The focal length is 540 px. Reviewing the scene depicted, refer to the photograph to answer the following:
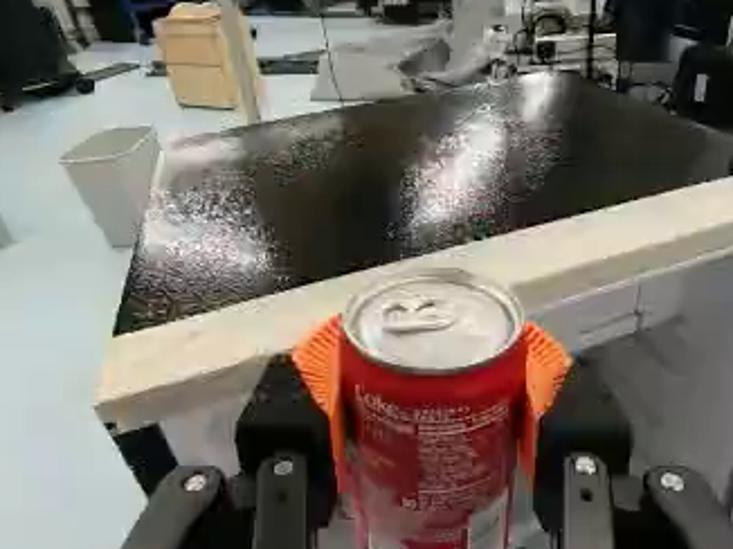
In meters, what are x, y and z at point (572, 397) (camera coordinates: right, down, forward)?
(0.057, 0.034, 0.144)

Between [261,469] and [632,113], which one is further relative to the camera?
[632,113]

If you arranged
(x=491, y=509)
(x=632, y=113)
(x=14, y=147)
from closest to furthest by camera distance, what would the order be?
1. (x=491, y=509)
2. (x=632, y=113)
3. (x=14, y=147)

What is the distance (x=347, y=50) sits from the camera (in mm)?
4292

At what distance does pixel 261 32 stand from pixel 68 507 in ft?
18.659

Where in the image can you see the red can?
(437,473)

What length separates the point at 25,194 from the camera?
2818mm

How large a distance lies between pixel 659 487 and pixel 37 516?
4.631ft

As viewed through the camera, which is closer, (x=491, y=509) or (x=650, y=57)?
(x=491, y=509)

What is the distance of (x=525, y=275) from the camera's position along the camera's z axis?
11.48 inches

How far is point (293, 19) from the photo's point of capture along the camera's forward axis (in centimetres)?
654.4

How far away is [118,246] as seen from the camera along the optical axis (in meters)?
2.199

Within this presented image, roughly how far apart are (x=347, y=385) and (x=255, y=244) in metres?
0.233

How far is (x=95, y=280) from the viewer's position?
2.031 meters

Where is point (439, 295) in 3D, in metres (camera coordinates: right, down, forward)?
(0.024, 0.007, 0.172)

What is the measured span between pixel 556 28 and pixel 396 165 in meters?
2.255

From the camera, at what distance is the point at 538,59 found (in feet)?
7.311

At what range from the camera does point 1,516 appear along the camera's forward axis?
1251 mm
